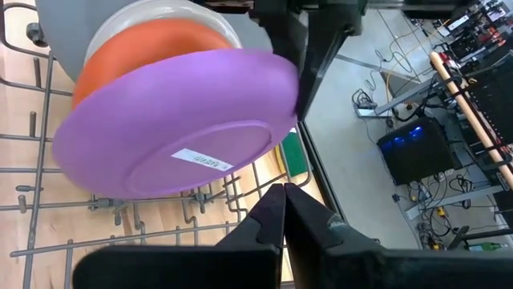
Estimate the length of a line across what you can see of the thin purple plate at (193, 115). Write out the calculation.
Physical size: about 16.5 cm
Edges: (56, 160), (297, 88)
Size in the image = sqrt((297 - 56)^2 + (160 - 88)^2) = 252 px
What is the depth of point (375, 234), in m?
1.88
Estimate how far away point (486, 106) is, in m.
1.78
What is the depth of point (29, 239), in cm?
25.1
